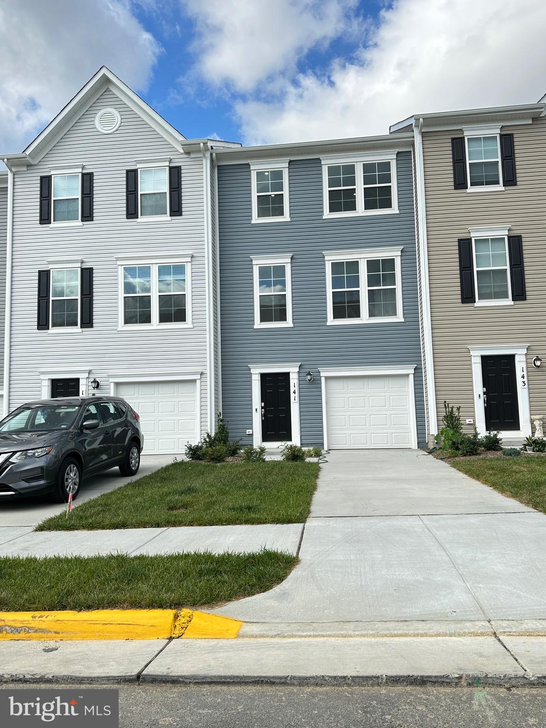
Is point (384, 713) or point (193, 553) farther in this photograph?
point (193, 553)

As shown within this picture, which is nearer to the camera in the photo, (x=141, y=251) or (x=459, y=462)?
(x=459, y=462)

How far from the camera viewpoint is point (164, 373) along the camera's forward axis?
1700 centimetres

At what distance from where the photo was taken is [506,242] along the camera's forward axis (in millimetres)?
16391

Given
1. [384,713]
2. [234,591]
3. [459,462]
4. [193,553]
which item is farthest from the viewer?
[459,462]

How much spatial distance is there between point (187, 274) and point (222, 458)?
19.4 feet

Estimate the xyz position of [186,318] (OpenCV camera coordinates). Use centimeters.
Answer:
(-256, -135, 1709)

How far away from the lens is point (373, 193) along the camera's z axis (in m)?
17.3

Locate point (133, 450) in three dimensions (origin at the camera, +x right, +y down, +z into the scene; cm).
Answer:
(-298, 186, 1240)

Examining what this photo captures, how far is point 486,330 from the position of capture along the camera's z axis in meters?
16.2

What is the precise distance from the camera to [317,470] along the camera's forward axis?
12.1 meters

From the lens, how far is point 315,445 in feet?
55.3

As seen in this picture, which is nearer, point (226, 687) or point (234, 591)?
point (226, 687)

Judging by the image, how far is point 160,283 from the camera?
1734cm

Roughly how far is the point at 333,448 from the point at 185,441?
14.1 ft

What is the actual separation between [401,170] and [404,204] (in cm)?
103

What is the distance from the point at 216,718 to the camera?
3158 millimetres

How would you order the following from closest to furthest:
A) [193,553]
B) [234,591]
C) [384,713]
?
[384,713] < [234,591] < [193,553]

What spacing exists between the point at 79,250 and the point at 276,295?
6160 mm

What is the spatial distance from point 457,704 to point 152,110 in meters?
17.7

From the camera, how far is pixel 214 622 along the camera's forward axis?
434 centimetres

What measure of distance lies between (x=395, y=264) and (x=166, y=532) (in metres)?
12.1

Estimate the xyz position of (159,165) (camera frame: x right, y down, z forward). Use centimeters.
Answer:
(-345, -602, 1758)
